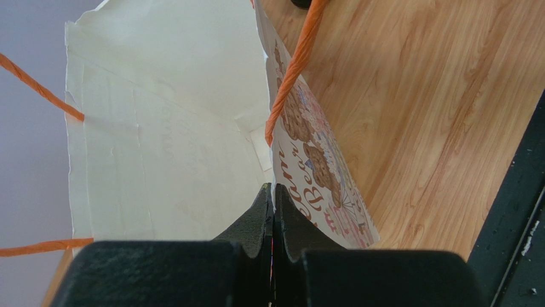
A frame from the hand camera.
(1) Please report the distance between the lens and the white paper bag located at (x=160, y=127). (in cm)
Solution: ~24.0 cm
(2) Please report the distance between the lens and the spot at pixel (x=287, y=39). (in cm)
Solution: ~48.7 cm
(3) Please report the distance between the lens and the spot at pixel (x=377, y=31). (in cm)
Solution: ~41.6 cm
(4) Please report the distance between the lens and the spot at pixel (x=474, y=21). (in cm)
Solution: ~35.9 cm
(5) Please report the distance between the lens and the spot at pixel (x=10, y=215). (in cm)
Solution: ~54.0 cm
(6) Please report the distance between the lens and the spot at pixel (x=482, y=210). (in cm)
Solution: ~31.7 cm
